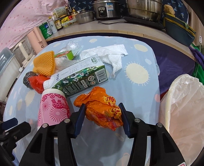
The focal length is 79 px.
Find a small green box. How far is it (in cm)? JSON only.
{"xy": [66, 54], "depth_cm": 20.2}
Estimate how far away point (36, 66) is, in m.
0.202
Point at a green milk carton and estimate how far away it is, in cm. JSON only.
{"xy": [81, 77], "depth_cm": 13.1}
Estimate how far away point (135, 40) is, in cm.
27.1
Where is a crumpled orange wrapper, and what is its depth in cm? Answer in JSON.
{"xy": [103, 108], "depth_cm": 10.1}
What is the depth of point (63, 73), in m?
0.139
